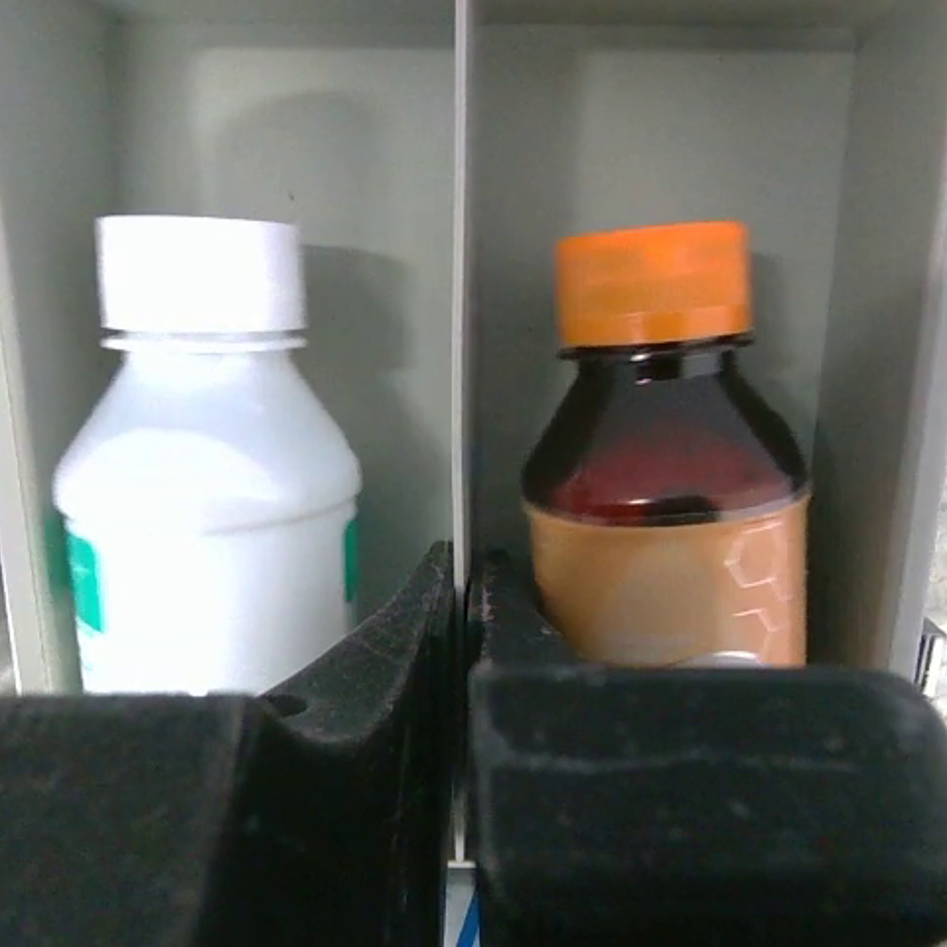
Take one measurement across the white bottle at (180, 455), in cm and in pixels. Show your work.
Actual size ≈ 4.2 cm
Edge pixels: (66, 455), (352, 455)
Size in the image = 352 - 66 = 286 px
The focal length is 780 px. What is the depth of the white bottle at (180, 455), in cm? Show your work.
Depth = focal length * actual size / size in the image = 780 * 4.2 / 286 = 11.5 cm
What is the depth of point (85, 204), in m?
0.127
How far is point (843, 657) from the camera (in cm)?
14.7
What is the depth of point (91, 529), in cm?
11.0
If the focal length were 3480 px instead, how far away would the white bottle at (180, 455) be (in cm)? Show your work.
Depth = focal length * actual size / size in the image = 3480 * 4.2 / 286 = 51.1 cm
